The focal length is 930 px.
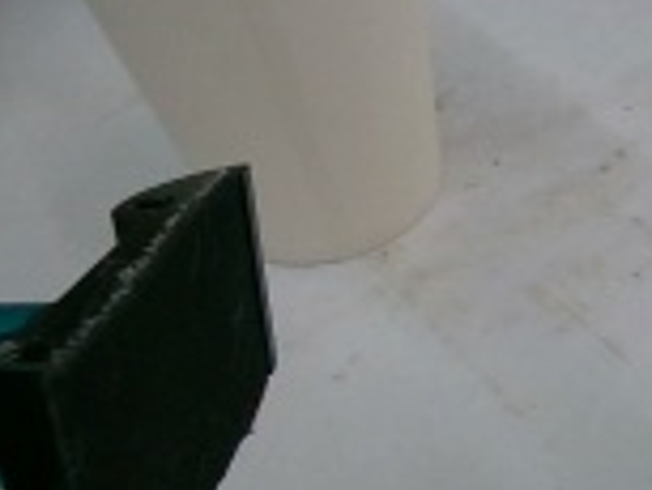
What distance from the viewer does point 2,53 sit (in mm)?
330

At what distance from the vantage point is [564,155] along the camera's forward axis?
0.217 m

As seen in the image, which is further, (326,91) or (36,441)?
(326,91)

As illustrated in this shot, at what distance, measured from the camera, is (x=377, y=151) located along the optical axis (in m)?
0.193

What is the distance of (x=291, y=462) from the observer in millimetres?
172

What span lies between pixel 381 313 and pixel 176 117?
55mm

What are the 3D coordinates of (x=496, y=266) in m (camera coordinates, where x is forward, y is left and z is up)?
(0.195, -0.036, -0.004)

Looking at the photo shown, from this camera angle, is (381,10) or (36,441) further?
(381,10)

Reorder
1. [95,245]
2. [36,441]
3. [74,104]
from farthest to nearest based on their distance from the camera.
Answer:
1. [74,104]
2. [95,245]
3. [36,441]

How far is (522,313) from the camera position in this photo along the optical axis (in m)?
0.183

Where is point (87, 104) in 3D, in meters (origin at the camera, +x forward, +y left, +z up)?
(0.291, 0.066, 0.040)

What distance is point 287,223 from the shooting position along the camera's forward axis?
0.203 metres

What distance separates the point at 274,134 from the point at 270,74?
1.4 centimetres

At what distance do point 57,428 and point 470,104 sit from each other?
186mm

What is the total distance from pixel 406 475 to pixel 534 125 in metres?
0.104

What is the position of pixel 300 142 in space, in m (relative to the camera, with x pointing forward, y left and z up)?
(0.186, 0.004, 0.020)

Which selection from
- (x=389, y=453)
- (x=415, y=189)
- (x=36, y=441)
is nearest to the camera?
(x=36, y=441)

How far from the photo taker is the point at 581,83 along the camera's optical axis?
0.238m

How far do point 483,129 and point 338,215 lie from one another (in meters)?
0.054

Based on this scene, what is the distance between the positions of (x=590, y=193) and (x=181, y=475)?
13.8cm

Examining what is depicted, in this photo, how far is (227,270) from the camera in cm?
10.3

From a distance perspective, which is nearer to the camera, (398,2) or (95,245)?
(398,2)

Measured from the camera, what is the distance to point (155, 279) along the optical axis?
3.47 inches
